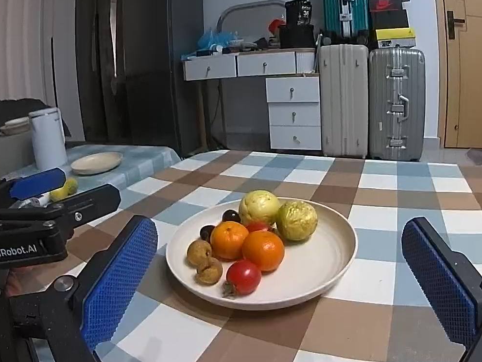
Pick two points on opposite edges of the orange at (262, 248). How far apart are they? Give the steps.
True size ≈ 4.1 cm
Edge pixels: (247, 236), (281, 262)
Apparent size = sqrt((281 - 247)^2 + (262 - 236)^2) = 43 px
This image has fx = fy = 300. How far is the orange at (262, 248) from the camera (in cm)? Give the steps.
Distance = focal length * true size / apparent size = 300 * 4.1 / 43 = 28.6 cm
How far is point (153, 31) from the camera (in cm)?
208.4
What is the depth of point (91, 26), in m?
2.354
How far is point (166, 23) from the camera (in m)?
2.021
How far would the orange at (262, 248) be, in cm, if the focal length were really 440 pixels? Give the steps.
Distance = focal length * true size / apparent size = 440 * 4.1 / 43 = 42.0 cm
